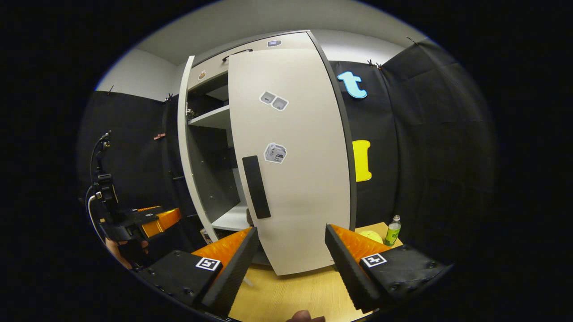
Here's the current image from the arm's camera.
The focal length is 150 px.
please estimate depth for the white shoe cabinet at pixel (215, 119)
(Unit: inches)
18.1 inches
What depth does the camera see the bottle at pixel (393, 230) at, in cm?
46.3 centimeters
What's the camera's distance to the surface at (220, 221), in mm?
485 millimeters
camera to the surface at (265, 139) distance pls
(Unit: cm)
31.4 centimeters
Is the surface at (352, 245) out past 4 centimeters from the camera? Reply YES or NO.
YES
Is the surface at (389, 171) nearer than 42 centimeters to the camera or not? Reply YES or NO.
NO
